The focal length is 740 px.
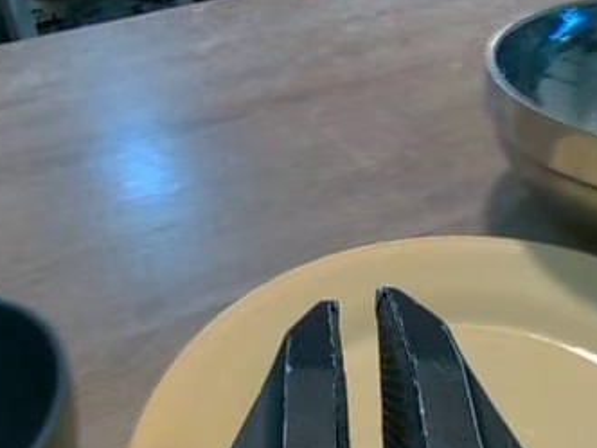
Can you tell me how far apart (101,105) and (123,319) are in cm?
22.1

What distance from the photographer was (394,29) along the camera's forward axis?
0.54 meters

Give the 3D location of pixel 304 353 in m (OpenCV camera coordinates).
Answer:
(0.001, 0.016, 0.089)

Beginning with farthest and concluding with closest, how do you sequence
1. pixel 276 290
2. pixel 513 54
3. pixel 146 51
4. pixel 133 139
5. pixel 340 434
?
1. pixel 146 51
2. pixel 133 139
3. pixel 513 54
4. pixel 276 290
5. pixel 340 434

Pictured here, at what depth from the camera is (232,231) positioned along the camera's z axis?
0.34 meters

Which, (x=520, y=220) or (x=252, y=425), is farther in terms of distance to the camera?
(x=520, y=220)

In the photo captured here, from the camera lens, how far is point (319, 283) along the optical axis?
0.894 ft

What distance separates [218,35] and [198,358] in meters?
0.38

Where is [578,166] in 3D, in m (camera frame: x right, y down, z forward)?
(0.101, -0.021, 0.264)

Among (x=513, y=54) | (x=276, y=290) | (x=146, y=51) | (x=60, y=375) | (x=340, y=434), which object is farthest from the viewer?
(x=146, y=51)

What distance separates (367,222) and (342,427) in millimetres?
258

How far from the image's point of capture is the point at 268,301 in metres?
0.27

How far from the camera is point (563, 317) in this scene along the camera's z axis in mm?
257

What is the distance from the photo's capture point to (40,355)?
210 millimetres

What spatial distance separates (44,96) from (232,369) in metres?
0.32

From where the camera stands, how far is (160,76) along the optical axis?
1.657 ft

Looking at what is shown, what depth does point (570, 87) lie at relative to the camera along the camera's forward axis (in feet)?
1.11

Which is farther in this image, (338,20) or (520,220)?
(338,20)

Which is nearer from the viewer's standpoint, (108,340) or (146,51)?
(108,340)

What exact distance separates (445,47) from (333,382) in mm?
457

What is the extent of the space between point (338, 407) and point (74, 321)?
234 millimetres

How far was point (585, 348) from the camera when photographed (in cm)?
25.1

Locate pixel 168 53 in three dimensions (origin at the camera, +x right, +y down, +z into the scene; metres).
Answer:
(-0.097, -0.127, 0.541)
